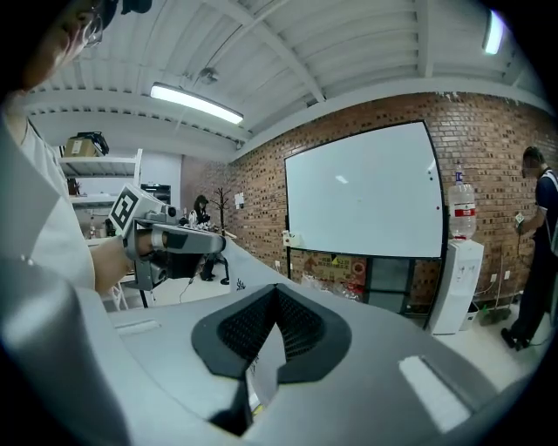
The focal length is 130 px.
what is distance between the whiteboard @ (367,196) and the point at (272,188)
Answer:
Straight line: 1.82 meters.
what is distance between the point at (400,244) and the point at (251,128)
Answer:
Straight line: 3.42 meters.
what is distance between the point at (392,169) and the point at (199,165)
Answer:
Straight line: 5.57 meters.
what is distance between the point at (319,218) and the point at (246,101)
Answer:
Straight line: 2.55 meters.
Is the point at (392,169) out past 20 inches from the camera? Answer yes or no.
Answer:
yes
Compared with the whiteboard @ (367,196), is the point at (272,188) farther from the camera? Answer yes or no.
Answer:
yes
